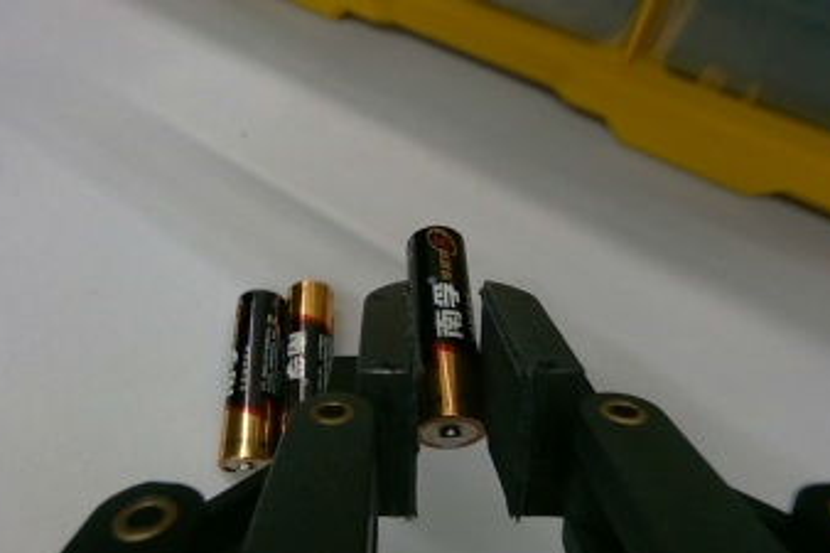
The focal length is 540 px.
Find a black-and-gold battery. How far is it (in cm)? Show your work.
Position in the image: (310, 296)
Edges: (289, 347), (333, 348)
Size in pixels = √((333 − 289)² + (348 − 347)²) = 44 px
Real size ≈ 1.2 cm
Depth = focal length × real size / size in pixels = 540 × 1.2 / 44 = 14.7 cm
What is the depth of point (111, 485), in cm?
13.6
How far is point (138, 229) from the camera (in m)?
0.181
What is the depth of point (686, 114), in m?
0.180
